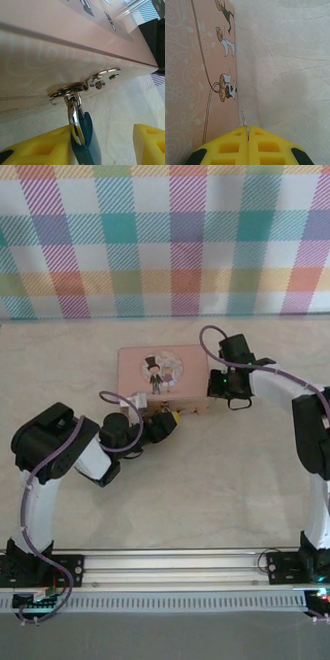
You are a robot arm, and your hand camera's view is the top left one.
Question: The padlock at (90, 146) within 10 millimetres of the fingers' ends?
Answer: no

